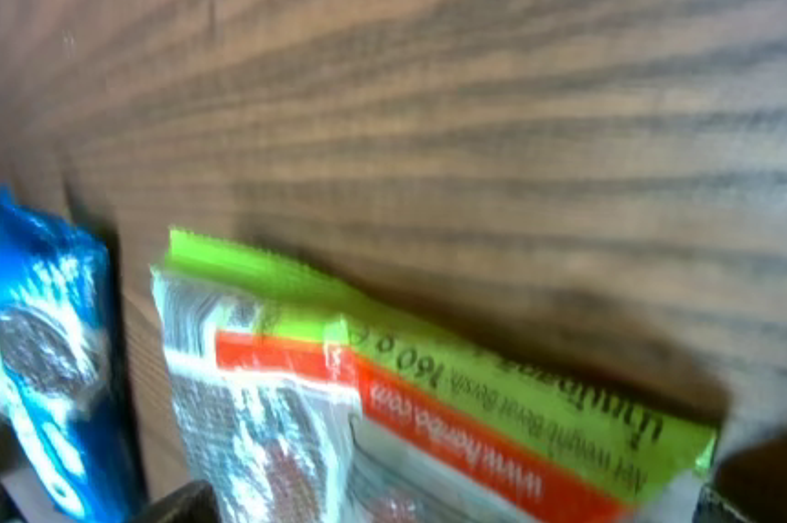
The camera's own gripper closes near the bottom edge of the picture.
the glossy blue Oreo snack packet @ column 48, row 284 lateral side relative to the gripper ... left
